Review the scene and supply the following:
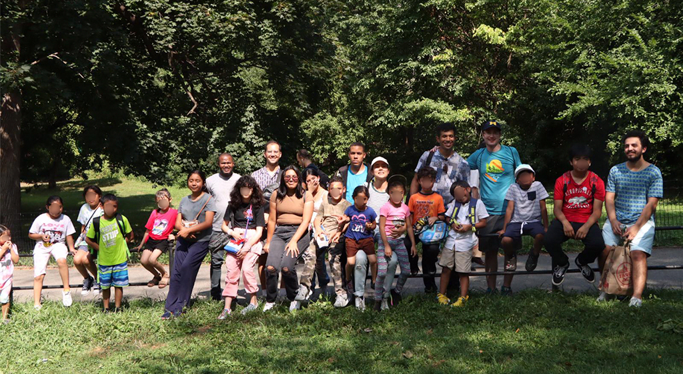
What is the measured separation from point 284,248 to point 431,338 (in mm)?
2248

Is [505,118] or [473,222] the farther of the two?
[505,118]

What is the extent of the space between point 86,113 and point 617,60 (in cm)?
1744

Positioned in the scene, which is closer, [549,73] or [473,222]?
[473,222]

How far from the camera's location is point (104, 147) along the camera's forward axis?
17.3 metres

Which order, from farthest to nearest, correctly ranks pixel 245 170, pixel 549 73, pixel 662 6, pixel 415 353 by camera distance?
pixel 549 73, pixel 662 6, pixel 245 170, pixel 415 353

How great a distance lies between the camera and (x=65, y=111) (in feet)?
75.9

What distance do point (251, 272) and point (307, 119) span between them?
25.9 m

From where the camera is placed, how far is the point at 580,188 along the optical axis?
23.8 ft

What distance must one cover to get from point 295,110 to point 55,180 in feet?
115

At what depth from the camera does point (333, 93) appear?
3133 cm

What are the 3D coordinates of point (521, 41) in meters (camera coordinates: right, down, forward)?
(8.46, -6.80, 28.08)

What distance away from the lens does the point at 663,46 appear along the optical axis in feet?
64.7

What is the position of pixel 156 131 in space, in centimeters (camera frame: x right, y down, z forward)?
(-559, -168, 1809)

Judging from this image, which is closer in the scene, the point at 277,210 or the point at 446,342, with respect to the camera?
the point at 446,342

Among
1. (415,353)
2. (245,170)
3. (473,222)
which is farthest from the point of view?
(245,170)

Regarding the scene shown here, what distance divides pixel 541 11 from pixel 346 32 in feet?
40.1

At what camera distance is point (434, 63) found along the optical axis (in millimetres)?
27797

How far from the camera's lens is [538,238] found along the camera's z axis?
7363 millimetres

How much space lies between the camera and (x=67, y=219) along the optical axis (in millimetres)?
8477

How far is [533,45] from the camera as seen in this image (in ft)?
89.4

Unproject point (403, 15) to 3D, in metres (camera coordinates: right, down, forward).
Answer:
(2.93, -8.12, 28.42)

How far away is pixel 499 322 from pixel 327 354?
1.96 metres
